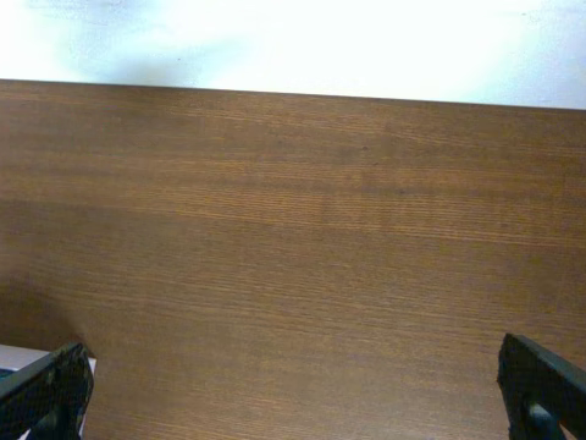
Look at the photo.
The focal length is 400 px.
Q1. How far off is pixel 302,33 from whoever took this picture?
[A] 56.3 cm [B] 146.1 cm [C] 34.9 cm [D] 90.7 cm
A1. [C] 34.9 cm

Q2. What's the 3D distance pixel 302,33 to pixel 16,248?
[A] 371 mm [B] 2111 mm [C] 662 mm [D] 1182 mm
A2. [A] 371 mm

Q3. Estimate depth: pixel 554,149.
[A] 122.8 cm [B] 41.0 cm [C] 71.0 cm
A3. [B] 41.0 cm

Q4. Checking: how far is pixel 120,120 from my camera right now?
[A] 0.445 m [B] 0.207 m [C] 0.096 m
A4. [A] 0.445 m

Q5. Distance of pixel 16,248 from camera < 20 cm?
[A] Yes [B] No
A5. [B] No

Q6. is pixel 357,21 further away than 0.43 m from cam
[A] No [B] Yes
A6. [A] No

